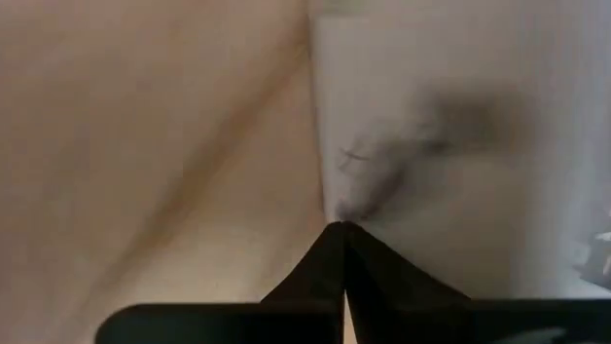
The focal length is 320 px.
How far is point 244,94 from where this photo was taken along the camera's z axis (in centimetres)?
8.6

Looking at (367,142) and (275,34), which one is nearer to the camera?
(275,34)

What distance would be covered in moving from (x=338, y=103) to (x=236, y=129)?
36 millimetres

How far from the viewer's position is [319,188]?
114 mm

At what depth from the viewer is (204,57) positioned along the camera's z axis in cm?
7.7

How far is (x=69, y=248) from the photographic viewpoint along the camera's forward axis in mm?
69

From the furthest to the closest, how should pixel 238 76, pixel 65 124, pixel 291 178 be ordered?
pixel 291 178 → pixel 238 76 → pixel 65 124

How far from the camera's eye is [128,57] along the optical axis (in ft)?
0.219

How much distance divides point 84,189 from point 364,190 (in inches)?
3.31

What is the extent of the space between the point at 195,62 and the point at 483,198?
0.111 m

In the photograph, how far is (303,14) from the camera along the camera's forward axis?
90 mm

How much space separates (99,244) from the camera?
7.3 cm

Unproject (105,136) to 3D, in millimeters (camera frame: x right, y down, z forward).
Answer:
(-43, -7, 68)

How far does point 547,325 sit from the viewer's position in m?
0.035

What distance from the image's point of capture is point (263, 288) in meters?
0.111

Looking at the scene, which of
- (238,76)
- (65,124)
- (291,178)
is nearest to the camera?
(65,124)

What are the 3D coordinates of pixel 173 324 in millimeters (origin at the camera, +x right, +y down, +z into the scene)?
(-15, 17, 35)

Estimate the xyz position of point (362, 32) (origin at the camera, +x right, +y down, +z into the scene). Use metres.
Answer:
(0.018, -0.044, 0.101)

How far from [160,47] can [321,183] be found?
6.6 cm

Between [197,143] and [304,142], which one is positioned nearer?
[197,143]

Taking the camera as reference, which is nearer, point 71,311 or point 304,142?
point 71,311

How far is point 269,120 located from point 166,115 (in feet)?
0.094
